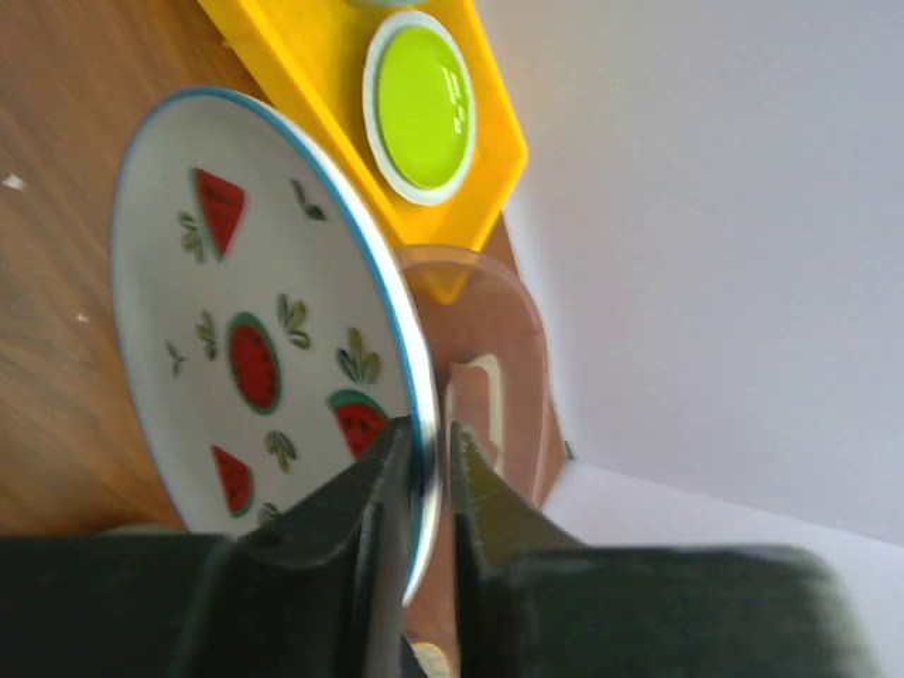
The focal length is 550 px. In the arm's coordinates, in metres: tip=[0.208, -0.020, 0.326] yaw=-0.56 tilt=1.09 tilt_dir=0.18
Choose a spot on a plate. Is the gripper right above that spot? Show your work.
Plate: at (274, 346)
Where the gripper would land: (2, 320)
Error right in the image ≈ 0.014 m
Error up in the image ≈ 0.012 m, after correcting for the viewing angle (in raw pixels, the point is below the landing spot)
Image right, in the arm's axes = (cos(yaw), sin(yaw)) = (cos(-0.56), sin(-0.56)) = (0.847, -0.531)
Image up, in the arm's axes = (-sin(yaw), cos(yaw)) = (0.531, 0.847)
Move = error right × image right + error up × image up = 0.014 × (0.847, -0.531) + 0.012 × (0.531, 0.847) = (0.018, 0.003) m
Target = tip + move = (0.208, -0.020) + (0.018, 0.003) = (0.226, -0.017) m
Length of the move = √(0.018² + 0.003²) = 0.018 m
Lined up (within 0.02 m)? 0.018 < 0.02, so yes
